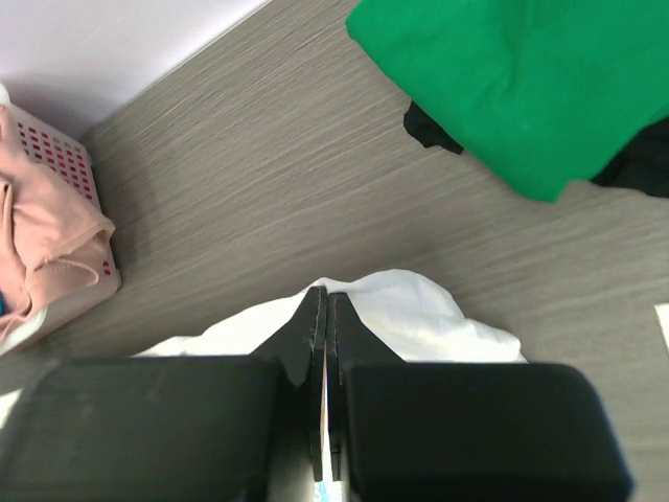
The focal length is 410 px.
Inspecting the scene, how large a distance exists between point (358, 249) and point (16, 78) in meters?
0.391

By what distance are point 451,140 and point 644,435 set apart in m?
0.217

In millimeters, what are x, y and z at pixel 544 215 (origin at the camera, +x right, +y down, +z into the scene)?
(136, -23, 267)

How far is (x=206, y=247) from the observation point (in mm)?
404

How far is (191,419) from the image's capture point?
1.26 inches

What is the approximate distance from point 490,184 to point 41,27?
408mm

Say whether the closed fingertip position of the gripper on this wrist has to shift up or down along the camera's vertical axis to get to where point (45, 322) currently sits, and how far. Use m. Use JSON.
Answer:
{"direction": "down", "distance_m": 0.049}

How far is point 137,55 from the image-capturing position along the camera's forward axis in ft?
1.378

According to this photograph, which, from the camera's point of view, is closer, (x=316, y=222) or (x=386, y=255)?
(x=386, y=255)

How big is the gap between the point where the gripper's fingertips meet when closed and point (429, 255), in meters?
0.168

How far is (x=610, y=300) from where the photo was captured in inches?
9.77

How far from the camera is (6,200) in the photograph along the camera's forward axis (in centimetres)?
33.6

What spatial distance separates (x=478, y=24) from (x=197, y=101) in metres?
0.292

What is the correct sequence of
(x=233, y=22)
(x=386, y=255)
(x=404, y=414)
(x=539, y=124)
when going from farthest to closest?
(x=233, y=22)
(x=386, y=255)
(x=539, y=124)
(x=404, y=414)

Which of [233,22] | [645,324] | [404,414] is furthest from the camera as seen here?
[233,22]

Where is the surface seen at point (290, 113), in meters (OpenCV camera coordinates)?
(-0.041, -0.121, 0.362)

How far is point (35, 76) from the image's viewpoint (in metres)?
0.413

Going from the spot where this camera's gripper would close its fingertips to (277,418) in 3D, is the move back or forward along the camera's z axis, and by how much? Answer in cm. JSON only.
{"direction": "back", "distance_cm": 10.5}

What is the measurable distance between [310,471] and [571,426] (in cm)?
5.8

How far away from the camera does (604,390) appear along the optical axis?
249 mm

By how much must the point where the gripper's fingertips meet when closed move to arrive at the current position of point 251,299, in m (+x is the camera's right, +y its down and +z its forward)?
(-0.075, 0.027, 0.227)

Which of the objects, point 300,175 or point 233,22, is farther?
point 233,22

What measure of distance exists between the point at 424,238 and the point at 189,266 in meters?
0.242

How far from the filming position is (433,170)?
0.988 ft

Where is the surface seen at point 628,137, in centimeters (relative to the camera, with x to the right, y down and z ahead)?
(14.5, -5.6, 20.1)

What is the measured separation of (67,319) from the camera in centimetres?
46.7

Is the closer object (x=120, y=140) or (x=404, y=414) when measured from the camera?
(x=404, y=414)
